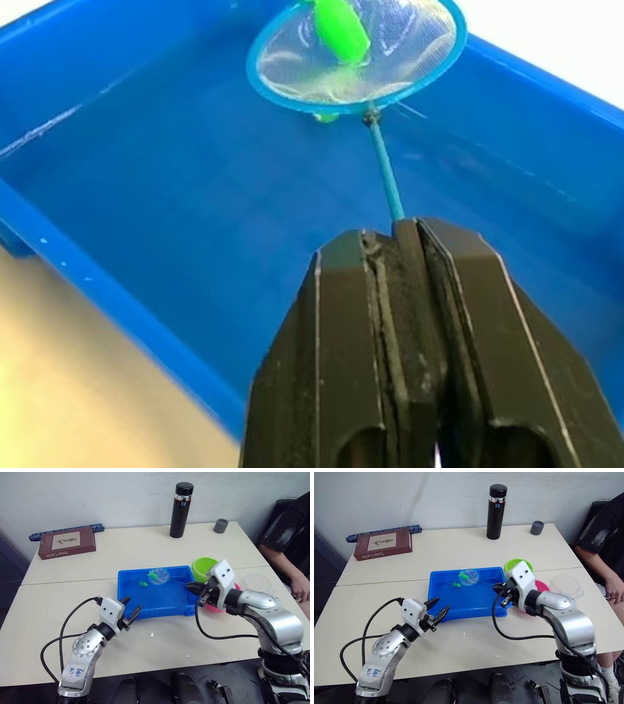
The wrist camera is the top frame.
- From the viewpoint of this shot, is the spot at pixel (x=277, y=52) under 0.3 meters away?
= Yes.
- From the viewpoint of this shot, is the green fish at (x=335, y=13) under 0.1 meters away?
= No.
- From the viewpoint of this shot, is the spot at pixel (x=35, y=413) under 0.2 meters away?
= No.
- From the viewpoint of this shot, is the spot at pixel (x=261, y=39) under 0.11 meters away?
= No.
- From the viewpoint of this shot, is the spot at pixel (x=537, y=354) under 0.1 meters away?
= Yes.
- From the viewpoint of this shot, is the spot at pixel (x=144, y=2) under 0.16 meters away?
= No.
